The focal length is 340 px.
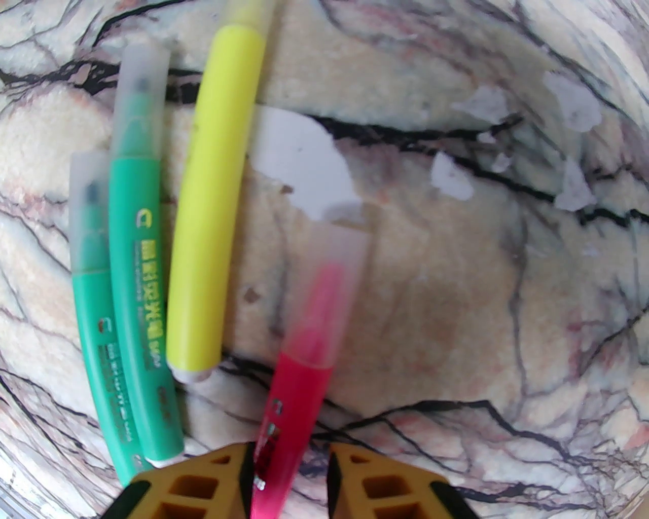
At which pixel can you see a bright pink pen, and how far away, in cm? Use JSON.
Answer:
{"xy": [304, 390], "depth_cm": 7.9}

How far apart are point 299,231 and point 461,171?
5.1 cm

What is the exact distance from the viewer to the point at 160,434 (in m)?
0.089

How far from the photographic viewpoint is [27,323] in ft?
0.333

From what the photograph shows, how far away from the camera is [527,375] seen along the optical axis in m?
0.095

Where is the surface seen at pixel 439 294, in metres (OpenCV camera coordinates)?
(0.043, 0.009, 0.093)

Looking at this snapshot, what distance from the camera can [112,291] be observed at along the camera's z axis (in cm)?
8.4

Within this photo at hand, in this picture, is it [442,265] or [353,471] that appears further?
[442,265]

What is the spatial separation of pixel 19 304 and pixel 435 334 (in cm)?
15.3

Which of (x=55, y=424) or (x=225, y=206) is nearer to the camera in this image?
(x=225, y=206)

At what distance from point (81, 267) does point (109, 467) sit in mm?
93

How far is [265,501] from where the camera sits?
8.4 centimetres

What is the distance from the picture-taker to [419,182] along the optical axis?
8.9 centimetres

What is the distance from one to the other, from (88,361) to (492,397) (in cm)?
13.4

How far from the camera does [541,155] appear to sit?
0.279ft

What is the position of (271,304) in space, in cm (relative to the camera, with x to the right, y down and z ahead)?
(-0.6, 1.2, 9.6)

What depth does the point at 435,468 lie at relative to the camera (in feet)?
0.333

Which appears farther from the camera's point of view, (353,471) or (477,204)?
(477,204)
